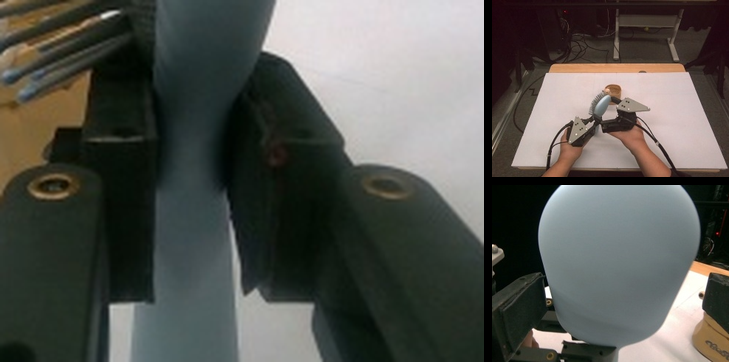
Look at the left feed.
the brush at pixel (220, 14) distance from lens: 3.3 inches.
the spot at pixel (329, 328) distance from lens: 3.4 inches.
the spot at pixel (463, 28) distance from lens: 14.1 inches.
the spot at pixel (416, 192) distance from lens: 3.2 inches.
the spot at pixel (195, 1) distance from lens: 3.3 inches.
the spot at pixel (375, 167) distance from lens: 3.4 inches.
